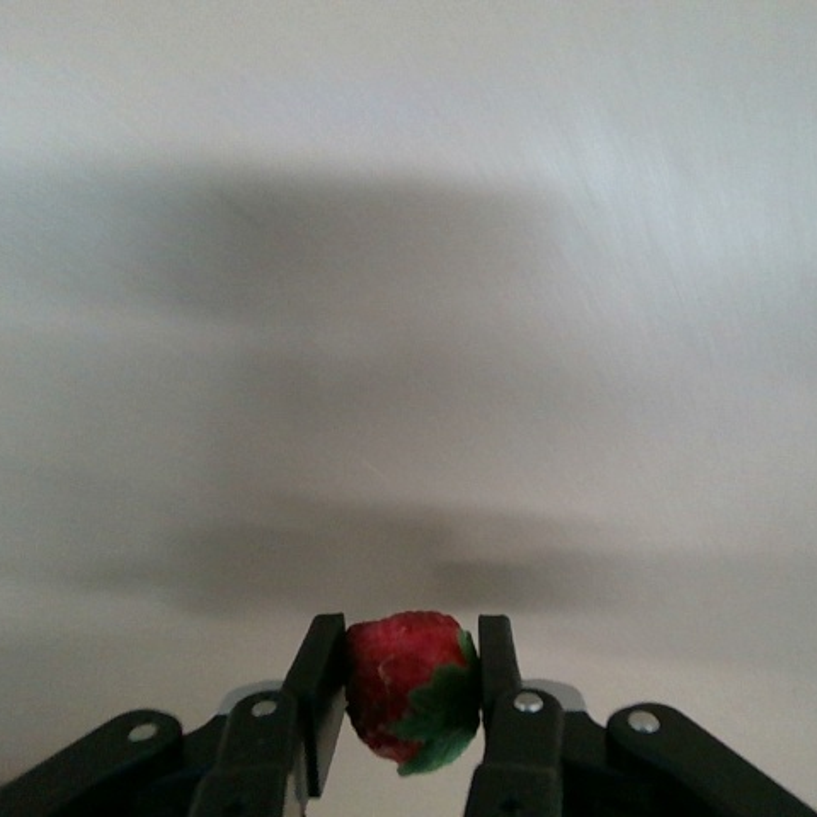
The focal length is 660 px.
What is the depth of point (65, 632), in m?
0.198
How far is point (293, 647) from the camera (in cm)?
19.8
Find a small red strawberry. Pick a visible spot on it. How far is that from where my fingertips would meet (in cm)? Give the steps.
Where the fingertips would meet: pixel (412, 651), depth ≈ 16.4 cm
Small red strawberry: pixel (397, 685), depth ≈ 13.6 cm
Ahead = object depth - fingertip depth = 13.6 - 16.4 = -2.8 cm
Right of the fingertips ≈ -0.1 cm
Down from the fingertips ≈ -0.3 cm
Distance = sqrt(ahead^2 + right^2 + down^2) = sqrt((-2.8)^2 + (-0.1)^2 + (-0.3)^2) = 2.8 cm
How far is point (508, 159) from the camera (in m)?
0.158
